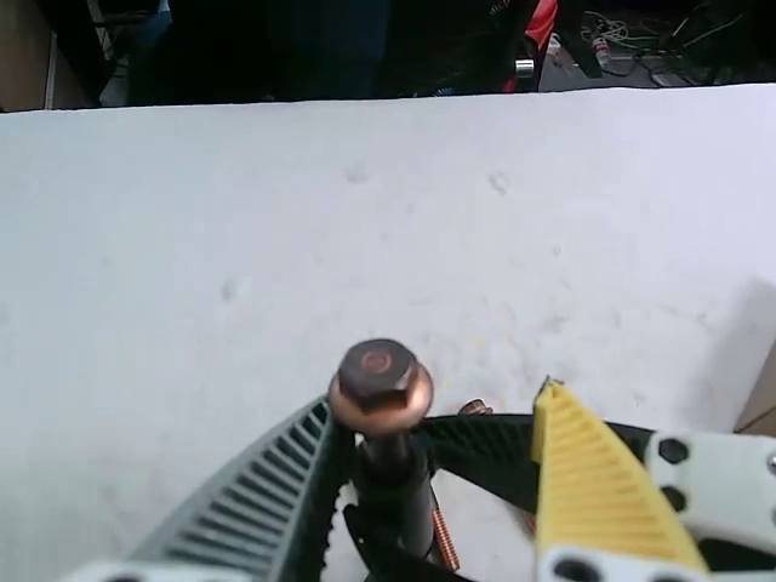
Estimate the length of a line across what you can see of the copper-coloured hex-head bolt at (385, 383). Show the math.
True size ≈ 2.0 cm
Endpoints: (360, 431), (405, 347)
Size in the image = √((405 - 360)² + (431 - 347)²) = 95 px
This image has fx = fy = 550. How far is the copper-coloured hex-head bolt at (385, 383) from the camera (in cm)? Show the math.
Distance from the camera = focal length × true size / size in the image = 550 × 2.0 / 95 = 11.6 cm
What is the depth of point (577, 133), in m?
0.450
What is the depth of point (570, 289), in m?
0.350
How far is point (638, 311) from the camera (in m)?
0.342
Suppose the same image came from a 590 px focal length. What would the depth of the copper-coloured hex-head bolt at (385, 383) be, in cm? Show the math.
Distance from the camera = focal length × true size / size in the image = 590 × 2.0 / 95 = 12.4 cm
